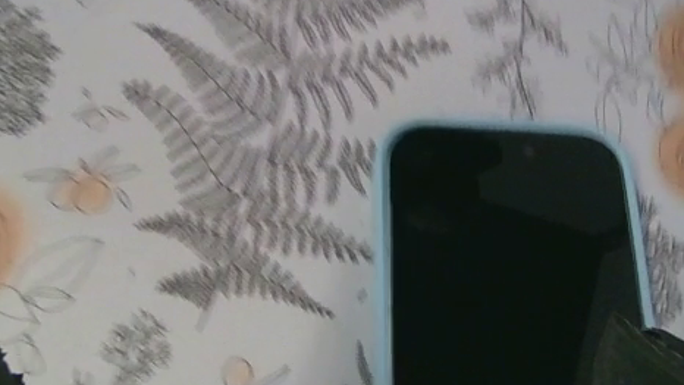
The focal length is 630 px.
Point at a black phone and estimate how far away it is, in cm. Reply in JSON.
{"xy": [514, 266], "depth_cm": 17.4}
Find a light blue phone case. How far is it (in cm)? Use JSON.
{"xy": [540, 128], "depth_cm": 18.8}
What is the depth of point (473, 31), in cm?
21.2
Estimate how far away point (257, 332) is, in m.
0.176
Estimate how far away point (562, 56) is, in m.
0.211
